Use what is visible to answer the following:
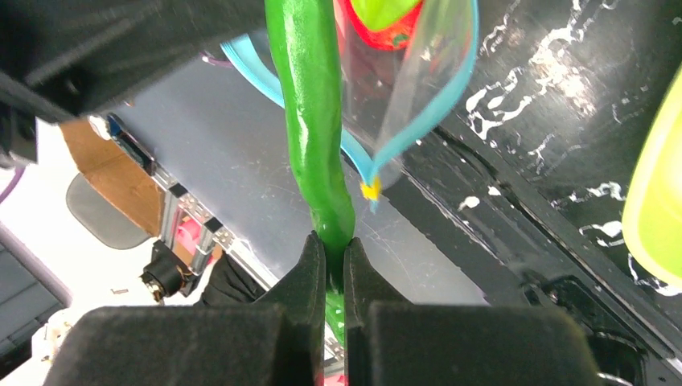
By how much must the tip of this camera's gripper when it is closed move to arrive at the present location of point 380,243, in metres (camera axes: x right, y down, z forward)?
(0.059, 0.050, 0.366)

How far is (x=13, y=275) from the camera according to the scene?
67.23 inches

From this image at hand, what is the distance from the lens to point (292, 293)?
8.4 cm

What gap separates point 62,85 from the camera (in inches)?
4.57

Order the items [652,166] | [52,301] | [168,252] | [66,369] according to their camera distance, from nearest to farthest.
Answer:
[66,369] < [652,166] < [168,252] < [52,301]

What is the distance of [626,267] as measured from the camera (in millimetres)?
343

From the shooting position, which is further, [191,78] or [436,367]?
[191,78]

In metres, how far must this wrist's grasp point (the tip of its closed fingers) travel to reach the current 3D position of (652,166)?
0.22

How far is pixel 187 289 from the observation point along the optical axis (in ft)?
3.24

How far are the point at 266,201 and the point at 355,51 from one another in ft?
1.07

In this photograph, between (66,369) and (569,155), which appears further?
(569,155)

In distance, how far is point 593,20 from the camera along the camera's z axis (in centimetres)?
25.8

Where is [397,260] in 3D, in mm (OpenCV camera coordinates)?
(83, 94, 515)

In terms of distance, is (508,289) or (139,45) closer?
(139,45)

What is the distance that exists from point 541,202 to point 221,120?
0.47m

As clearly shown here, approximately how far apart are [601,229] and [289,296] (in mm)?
367

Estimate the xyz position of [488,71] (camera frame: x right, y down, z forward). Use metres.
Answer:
(0.134, -0.114, 0.315)

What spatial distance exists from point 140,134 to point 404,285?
0.63 metres

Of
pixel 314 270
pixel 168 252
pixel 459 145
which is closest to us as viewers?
pixel 314 270

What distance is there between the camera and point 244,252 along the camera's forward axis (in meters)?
0.77

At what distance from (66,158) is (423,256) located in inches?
52.89

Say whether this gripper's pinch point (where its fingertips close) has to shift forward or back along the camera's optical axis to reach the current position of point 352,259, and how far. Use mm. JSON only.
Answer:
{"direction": "back", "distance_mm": 37}

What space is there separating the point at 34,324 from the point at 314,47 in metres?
2.24

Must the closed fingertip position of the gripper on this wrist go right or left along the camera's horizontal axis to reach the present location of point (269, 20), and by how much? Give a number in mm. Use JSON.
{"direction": "left", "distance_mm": 18}

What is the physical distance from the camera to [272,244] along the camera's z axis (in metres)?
0.69

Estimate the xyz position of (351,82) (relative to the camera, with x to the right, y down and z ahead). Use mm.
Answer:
(12, -131, 400)

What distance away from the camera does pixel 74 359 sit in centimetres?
3.1
